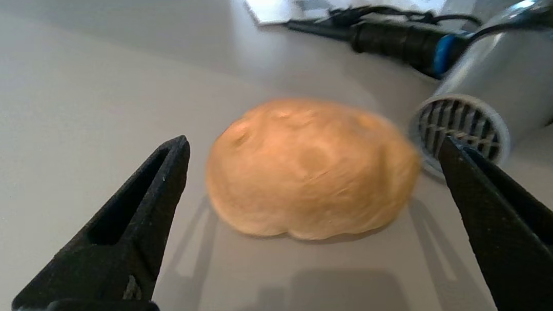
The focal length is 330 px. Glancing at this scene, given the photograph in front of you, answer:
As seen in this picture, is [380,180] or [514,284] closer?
[514,284]

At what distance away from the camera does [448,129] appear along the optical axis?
19.4 cm

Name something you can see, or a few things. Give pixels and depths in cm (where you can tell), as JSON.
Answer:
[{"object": "silver hair dryer", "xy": [498, 88]}, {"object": "lumpy tan potato", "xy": [313, 170], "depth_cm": 14.1}]

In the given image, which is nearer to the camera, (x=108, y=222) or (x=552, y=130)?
(x=108, y=222)

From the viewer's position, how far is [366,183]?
0.466 ft

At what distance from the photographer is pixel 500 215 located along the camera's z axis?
0.09 metres

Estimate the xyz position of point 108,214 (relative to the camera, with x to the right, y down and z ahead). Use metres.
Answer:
(-0.044, 0.015, 0.088)

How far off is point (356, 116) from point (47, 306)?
13.5 centimetres

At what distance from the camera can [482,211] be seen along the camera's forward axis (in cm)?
10.0

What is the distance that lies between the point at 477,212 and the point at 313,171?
0.06 meters

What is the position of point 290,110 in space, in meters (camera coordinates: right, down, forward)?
(0.006, -0.021, 0.153)

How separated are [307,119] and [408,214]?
97 mm

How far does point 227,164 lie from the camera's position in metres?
0.15

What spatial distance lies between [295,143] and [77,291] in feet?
0.32

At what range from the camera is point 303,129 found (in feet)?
0.48

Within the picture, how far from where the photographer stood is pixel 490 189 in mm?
96

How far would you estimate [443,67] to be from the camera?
30.6 centimetres

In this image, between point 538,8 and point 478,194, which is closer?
point 478,194
